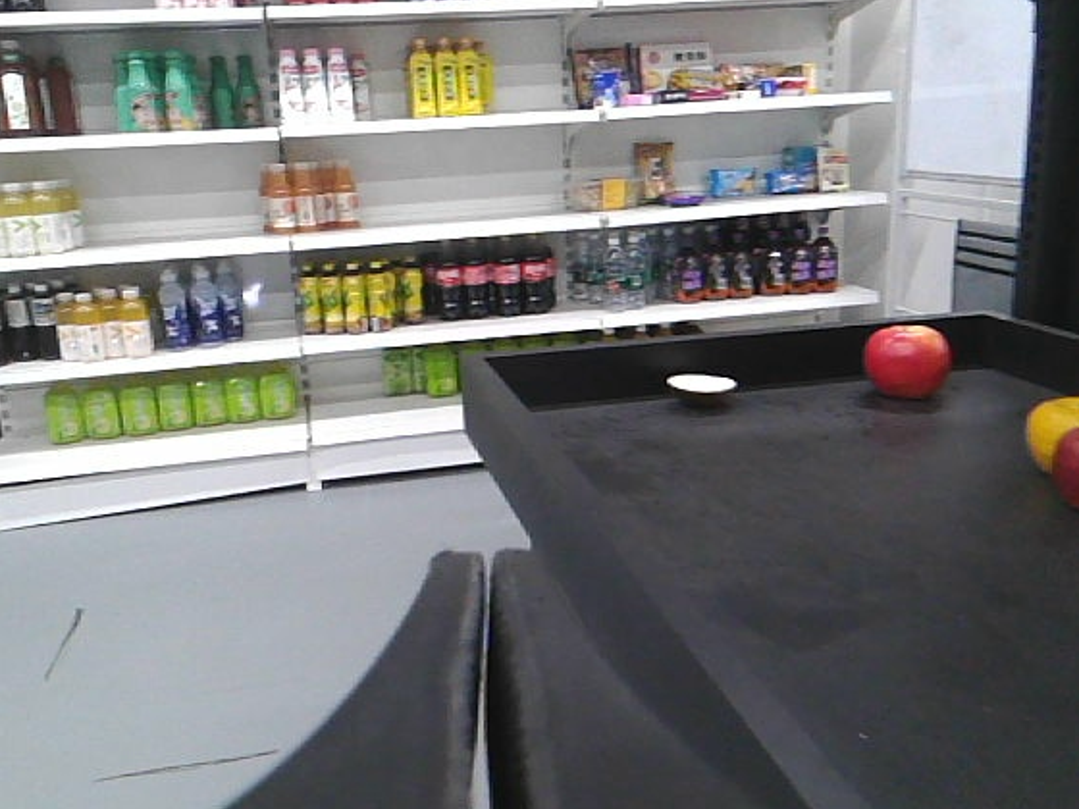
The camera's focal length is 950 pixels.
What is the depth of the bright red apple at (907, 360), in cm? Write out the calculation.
Physical size ≈ 8.5 cm
Endpoints: (907, 326), (907, 397)
Size in the image = 397 − 326 = 71 px
Depth = focal length × physical size ÷ size in the image = 950 × 8.5 ÷ 71 = 113.7 cm
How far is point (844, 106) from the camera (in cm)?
297.7
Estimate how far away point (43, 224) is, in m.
2.529
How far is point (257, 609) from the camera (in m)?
2.120
